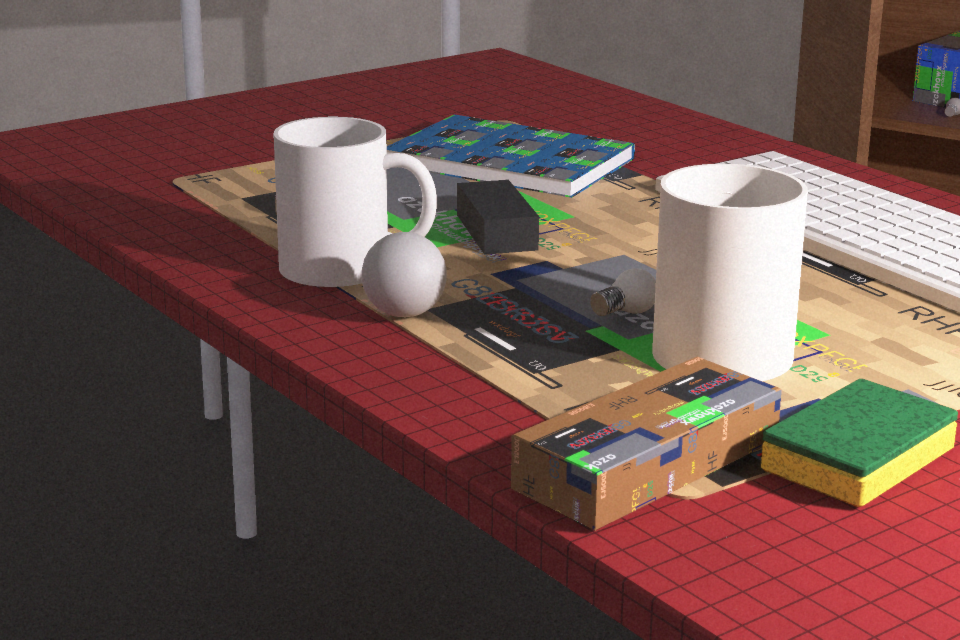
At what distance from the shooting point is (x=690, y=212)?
1.023 m

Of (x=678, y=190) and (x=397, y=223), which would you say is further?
(x=397, y=223)

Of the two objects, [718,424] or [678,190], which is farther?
[678,190]

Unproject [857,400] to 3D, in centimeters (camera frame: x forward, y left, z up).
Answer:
(97.6, -21.4, -4.6)

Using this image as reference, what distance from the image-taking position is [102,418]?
266.8 centimetres

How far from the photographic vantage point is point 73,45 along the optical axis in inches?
140.64

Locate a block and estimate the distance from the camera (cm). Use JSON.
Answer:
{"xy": [497, 217], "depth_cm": 125.7}

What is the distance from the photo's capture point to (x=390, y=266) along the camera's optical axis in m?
1.116

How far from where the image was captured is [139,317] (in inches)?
119.96

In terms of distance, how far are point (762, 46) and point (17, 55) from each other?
1.668m

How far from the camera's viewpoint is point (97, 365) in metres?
2.854

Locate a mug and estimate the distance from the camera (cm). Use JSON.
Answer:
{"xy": [336, 197], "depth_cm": 117.4}

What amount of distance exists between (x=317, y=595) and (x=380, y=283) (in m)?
1.149

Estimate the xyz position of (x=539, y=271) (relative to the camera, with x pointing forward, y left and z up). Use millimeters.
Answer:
(1230, -43, 35)

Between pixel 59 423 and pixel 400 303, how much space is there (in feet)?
5.413

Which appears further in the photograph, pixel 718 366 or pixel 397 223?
pixel 397 223

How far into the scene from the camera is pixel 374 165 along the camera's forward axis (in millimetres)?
1182

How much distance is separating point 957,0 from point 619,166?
1139 mm

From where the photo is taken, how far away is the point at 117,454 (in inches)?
100.61
